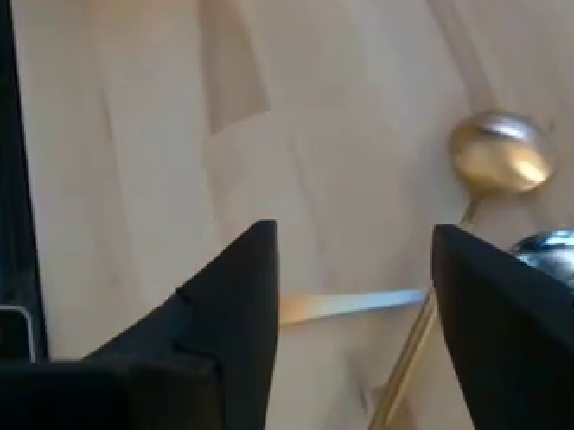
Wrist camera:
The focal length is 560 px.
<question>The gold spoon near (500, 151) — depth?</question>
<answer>~0.219 metres</answer>
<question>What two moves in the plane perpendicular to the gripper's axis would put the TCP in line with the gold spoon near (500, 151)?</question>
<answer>Right by 0.061 metres; down by 0.022 metres</answer>
